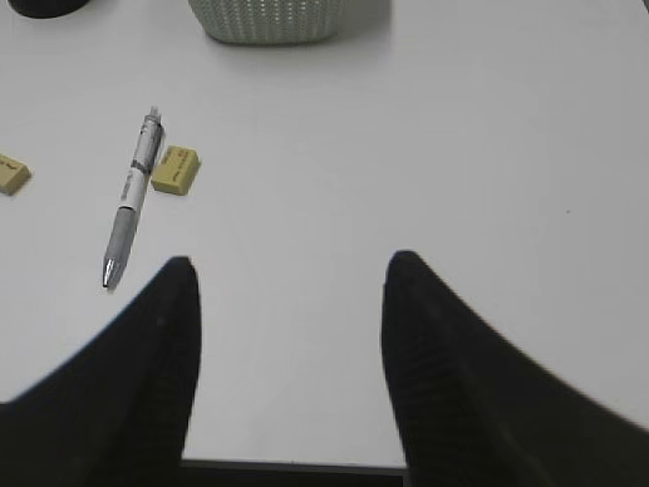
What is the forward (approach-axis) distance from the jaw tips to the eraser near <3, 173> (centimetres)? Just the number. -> 27.8
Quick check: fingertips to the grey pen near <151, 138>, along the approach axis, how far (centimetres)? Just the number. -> 30.3
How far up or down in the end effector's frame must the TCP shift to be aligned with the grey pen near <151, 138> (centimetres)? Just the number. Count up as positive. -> -8.2
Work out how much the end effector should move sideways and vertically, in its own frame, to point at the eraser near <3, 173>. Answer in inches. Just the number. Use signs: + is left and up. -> (+7.4, -3.8)
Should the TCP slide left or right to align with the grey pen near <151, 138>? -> left
